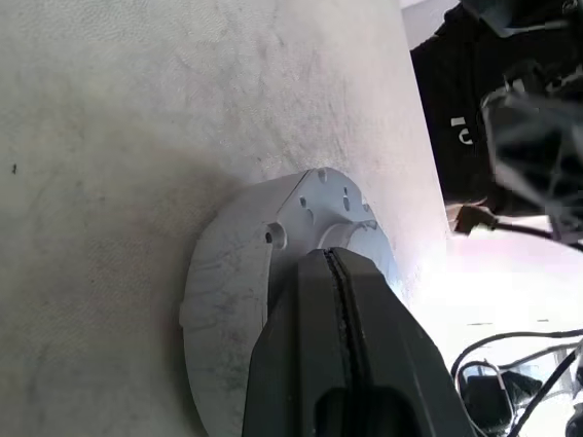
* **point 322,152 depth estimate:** 21.2 cm
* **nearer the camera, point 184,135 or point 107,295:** point 107,295
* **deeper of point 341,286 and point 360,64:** point 360,64
